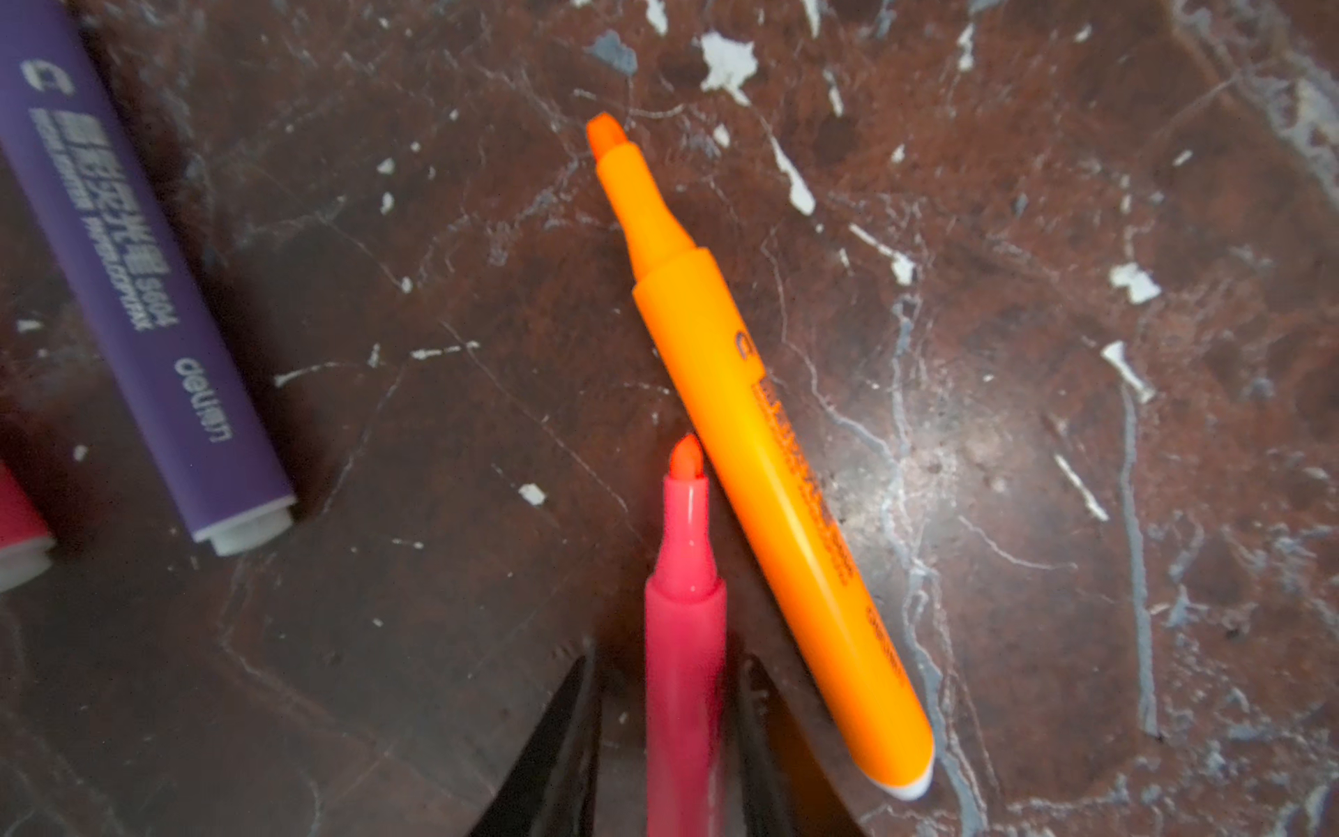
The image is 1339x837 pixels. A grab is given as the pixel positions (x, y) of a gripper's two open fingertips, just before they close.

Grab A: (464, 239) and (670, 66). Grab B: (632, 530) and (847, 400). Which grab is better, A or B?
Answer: B

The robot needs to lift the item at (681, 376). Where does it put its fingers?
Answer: [[627, 522], [847, 407]]

